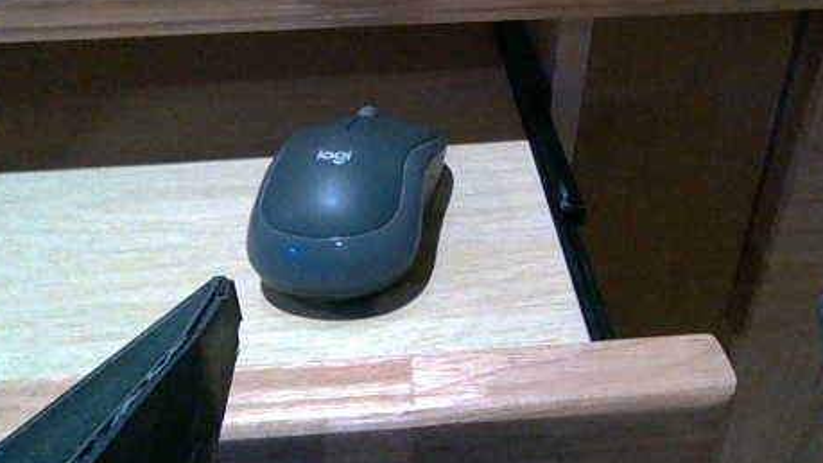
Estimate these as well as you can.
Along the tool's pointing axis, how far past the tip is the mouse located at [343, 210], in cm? Roughly 9.6 cm.
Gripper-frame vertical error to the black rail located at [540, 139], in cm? Down 7.6 cm.
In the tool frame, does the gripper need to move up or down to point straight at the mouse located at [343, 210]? Down.
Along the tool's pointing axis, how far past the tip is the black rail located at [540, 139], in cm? Roughly 18.2 cm.
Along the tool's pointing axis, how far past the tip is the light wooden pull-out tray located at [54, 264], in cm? Roughly 10.8 cm.
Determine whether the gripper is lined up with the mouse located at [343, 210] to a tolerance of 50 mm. No.
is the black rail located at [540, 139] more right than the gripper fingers Yes.
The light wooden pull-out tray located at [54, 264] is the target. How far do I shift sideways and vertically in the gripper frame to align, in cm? Left 14.5 cm, down 8.3 cm.
